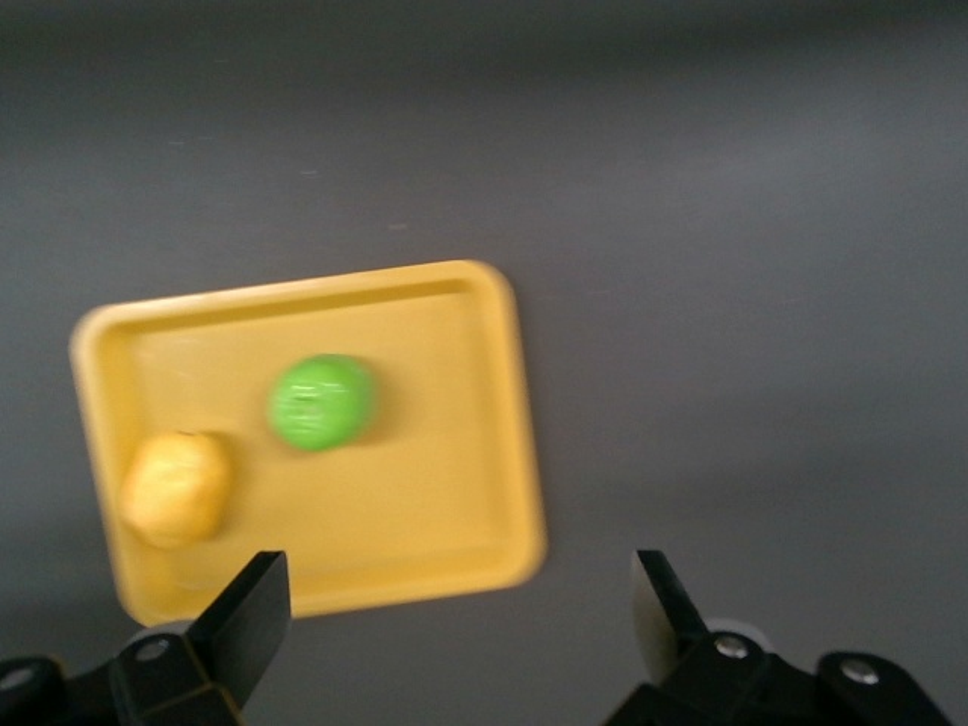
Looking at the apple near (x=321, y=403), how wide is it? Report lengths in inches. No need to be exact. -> 3 inches
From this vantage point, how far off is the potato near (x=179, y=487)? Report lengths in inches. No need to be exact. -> 17 inches
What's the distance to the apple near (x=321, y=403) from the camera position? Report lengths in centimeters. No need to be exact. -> 43 centimeters
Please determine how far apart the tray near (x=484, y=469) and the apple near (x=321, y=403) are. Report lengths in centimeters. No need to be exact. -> 15 centimeters
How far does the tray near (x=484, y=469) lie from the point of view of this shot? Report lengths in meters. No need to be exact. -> 0.49 meters
